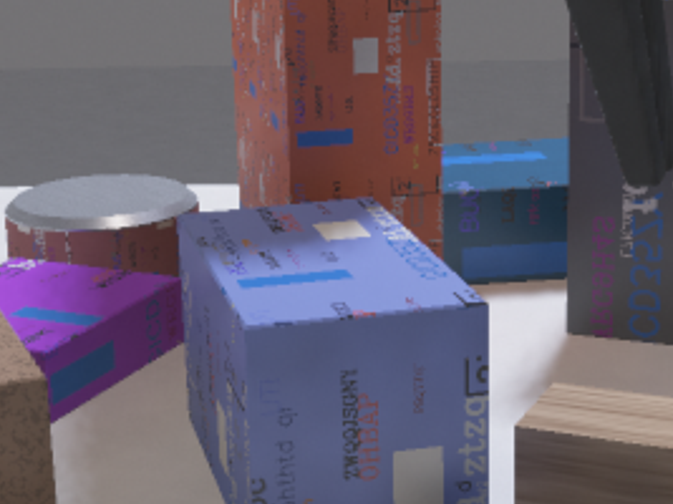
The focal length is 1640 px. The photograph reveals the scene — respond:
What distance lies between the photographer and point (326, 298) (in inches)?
17.63

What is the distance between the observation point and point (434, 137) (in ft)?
1.865

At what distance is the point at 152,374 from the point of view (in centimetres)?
60.4

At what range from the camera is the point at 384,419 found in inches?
17.45

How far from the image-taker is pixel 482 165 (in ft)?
2.385

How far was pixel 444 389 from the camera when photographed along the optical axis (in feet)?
1.460

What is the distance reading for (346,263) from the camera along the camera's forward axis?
48.0 cm

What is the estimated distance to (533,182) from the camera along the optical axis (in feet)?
2.275

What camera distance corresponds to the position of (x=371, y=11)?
21.75 inches
